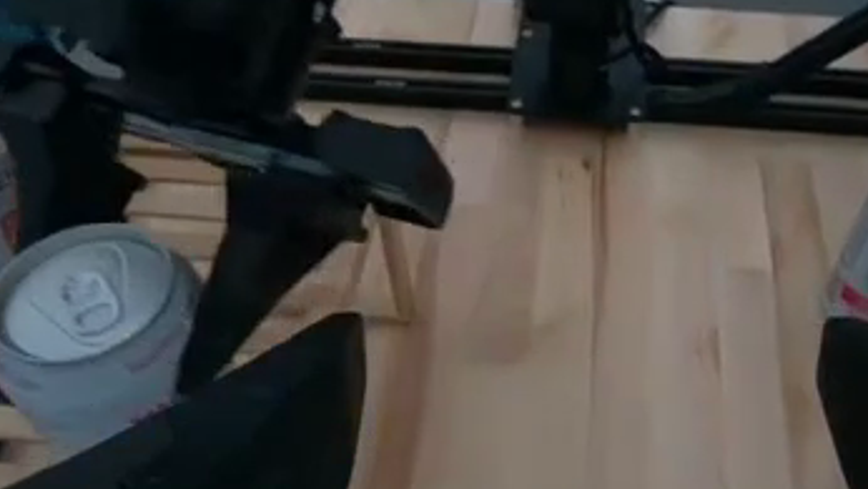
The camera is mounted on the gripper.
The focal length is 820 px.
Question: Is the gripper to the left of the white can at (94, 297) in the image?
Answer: No

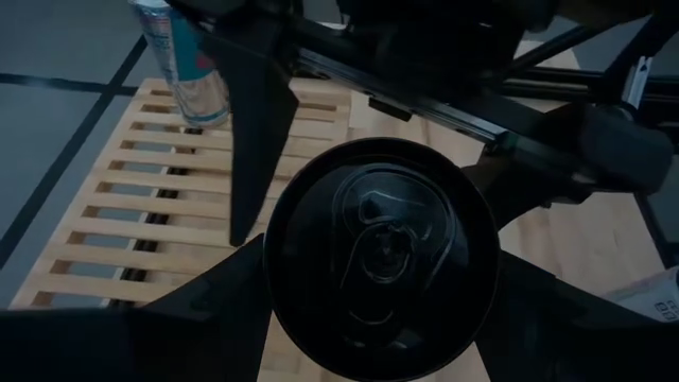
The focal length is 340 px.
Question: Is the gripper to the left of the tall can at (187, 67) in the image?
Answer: No

